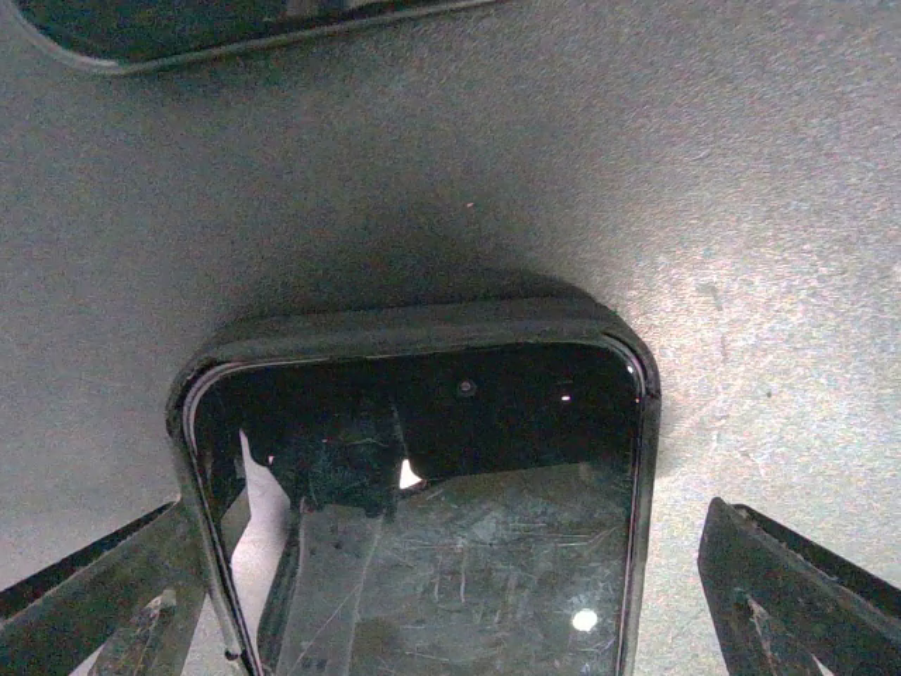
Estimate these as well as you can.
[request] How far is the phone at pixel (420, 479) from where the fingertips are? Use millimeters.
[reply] 15 mm.
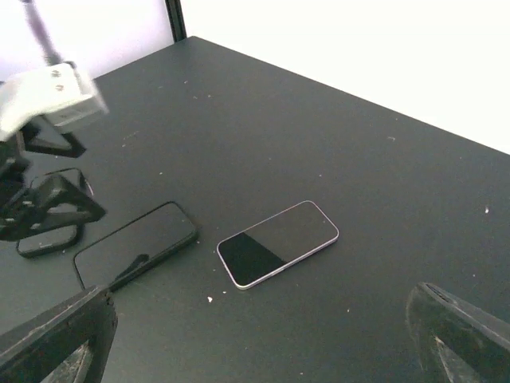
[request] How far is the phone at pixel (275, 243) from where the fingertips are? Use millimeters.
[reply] 301 mm.
